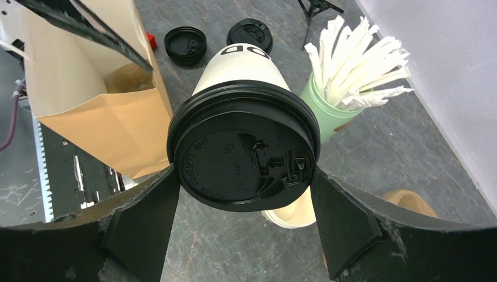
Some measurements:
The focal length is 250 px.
remaining end effector advance to the cup at pixel (333, 117):
22 cm.
remaining end effector advance to the bag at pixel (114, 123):
12 cm.
remaining end effector advance to the lid at pixel (251, 32):
39 cm.
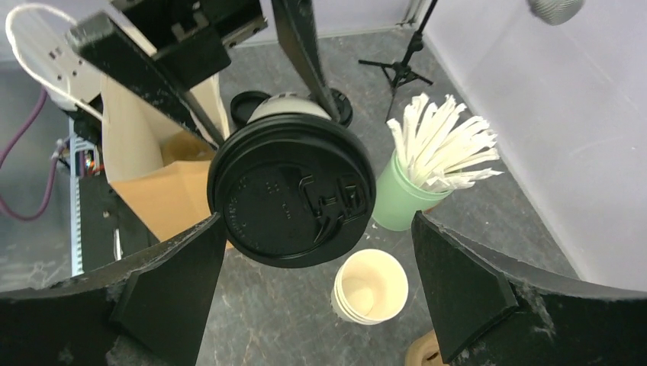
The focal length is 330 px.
remaining end effector advance to the cup at pixel (369, 293):
11 cm.
remaining end effector advance to the black lid at pixel (291, 183):
2 cm.
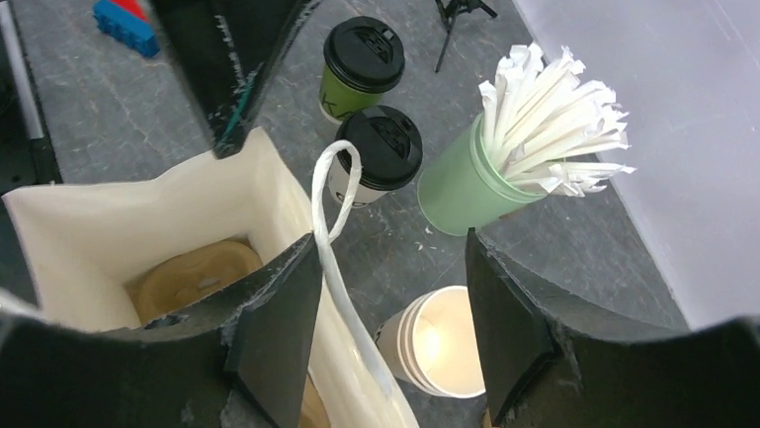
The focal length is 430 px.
remaining end effector advance to the white coffee cup at pixel (448, 352):
5 cm.
